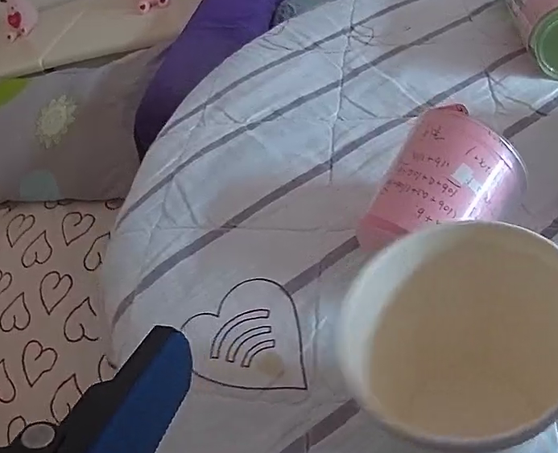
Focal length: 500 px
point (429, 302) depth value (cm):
14.9
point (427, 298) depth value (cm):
14.9
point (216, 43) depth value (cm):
73.1
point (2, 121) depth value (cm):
103.5
